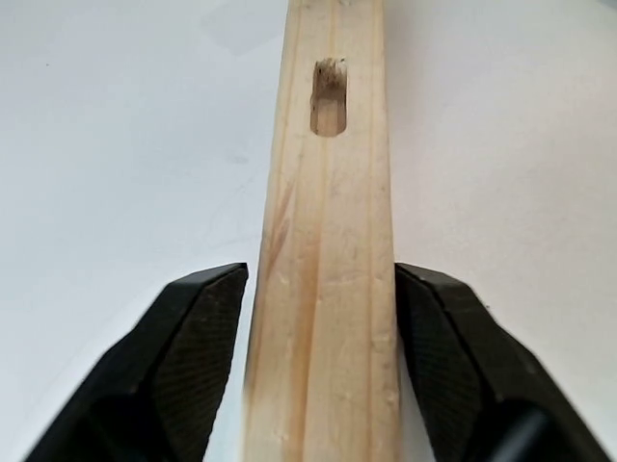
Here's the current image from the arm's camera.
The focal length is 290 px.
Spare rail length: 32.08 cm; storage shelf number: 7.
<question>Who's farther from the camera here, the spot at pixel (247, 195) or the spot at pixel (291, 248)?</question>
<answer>spot at pixel (247, 195)</answer>
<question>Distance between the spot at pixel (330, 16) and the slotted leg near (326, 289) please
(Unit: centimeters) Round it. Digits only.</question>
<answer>11</answer>
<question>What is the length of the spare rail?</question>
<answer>32.08 cm</answer>
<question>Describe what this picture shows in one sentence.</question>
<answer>Two dark, textured gripper fingers sit on either side of a pale wooden bar with a rounded slot cut into it, against a plain white surface.</answer>
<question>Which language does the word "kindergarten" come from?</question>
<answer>German</answer>
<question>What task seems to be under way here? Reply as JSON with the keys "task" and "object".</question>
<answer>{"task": "grasping or positioning a part, possibly for assembly", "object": "slotted wooden piece"}</answer>
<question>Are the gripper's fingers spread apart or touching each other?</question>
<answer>Spread apart</answer>
